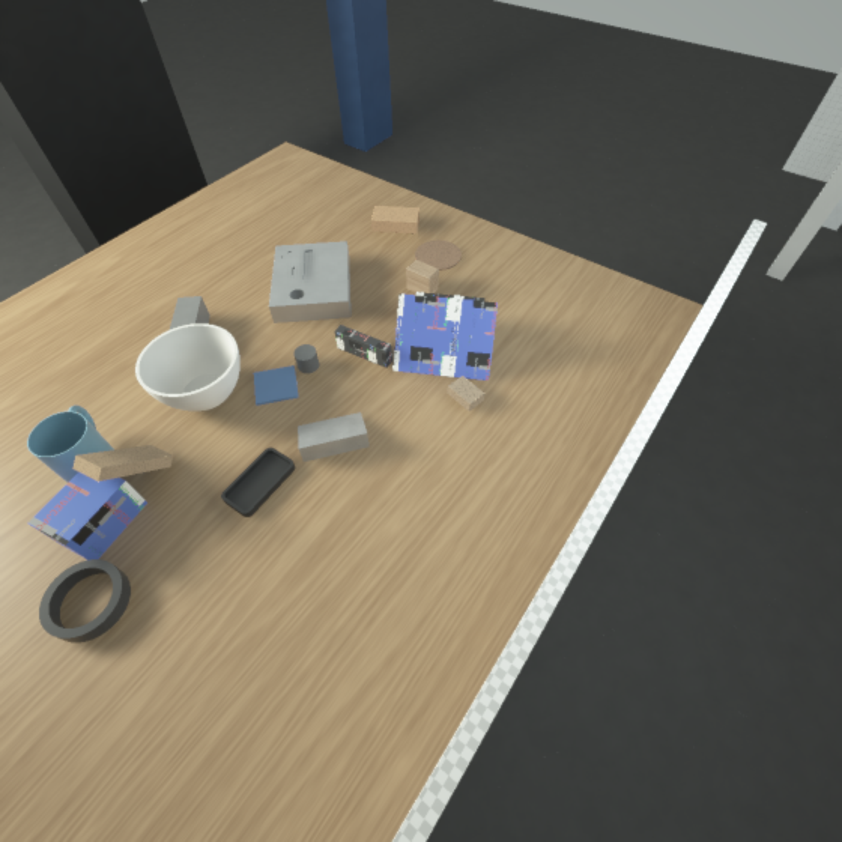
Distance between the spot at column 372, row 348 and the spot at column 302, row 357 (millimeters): 119 millimetres
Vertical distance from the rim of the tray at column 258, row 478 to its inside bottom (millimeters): 9 millimetres
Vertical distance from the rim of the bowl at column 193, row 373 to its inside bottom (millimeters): 81 millimetres
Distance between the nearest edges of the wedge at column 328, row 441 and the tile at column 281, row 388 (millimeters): 59 millimetres
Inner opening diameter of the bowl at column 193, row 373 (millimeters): 146 millimetres
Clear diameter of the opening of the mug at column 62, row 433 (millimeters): 74 millimetres
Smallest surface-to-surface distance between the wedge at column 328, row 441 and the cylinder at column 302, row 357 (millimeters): 108 millimetres
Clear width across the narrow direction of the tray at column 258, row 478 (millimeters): 46 millimetres
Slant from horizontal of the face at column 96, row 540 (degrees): 90 degrees
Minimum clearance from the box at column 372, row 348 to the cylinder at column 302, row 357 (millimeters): 44 millimetres
